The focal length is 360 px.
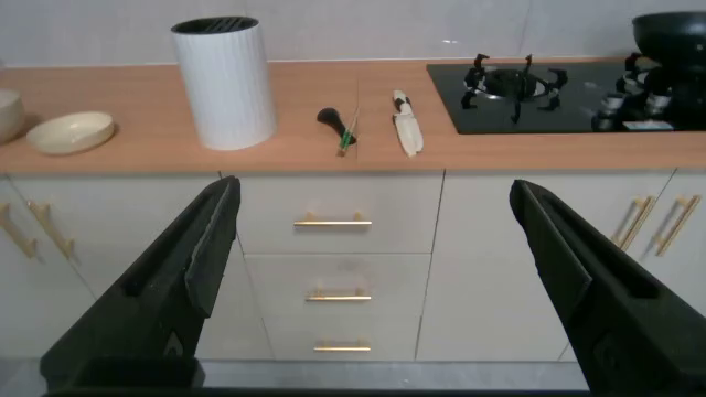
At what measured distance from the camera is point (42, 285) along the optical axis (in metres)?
0.84

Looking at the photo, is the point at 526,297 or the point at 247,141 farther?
the point at 526,297

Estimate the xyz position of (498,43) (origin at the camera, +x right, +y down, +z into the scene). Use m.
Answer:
(0.407, -0.432, 1.008)

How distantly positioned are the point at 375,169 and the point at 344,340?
1.771ft

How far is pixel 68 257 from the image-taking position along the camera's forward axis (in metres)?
0.77

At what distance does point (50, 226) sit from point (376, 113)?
679mm

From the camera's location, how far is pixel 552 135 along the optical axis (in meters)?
0.65

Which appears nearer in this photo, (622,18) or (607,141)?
(607,141)

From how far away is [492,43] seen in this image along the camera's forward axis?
1008mm

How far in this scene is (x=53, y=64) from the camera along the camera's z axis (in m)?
1.10

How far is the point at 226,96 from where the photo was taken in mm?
560

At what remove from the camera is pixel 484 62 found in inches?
39.71

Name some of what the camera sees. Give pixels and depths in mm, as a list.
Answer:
- drawers (331,199): 640 mm

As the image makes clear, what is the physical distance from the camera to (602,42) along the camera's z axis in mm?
1001

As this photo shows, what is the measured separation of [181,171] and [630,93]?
91.3 centimetres

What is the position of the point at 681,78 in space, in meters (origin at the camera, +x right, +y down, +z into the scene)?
(0.727, -0.264, 0.798)

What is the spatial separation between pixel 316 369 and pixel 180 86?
855 mm

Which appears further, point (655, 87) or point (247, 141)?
point (655, 87)
